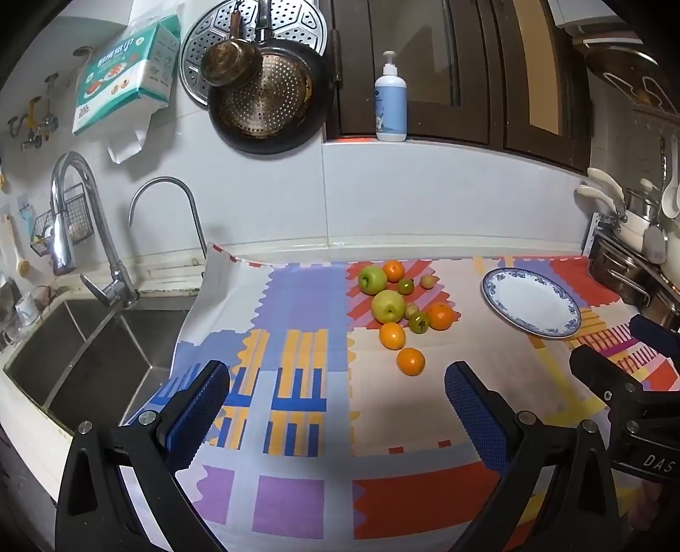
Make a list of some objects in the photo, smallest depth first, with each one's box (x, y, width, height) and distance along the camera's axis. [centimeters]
1. orange fruit: [397, 348, 28, 28], 28.5 cm
2. orange fruit: [379, 322, 26, 28], 32.4 cm
3. black frying pan: [208, 0, 126, 155], 34.5 cm
4. green apple: [409, 311, 20, 23], 34.6 cm
5. orange fruit: [425, 302, 34, 28], 34.9 cm
6. green apple: [371, 290, 34, 34], 35.6 cm
7. blue and white plate: [482, 268, 99, 71], 39.4 cm
8. green apple: [358, 265, 30, 31], 42.1 cm
9. green apple: [397, 279, 17, 16], 42.9 cm
10. green apple: [420, 275, 18, 15], 44.0 cm
11. orange fruit: [382, 259, 23, 24], 45.9 cm

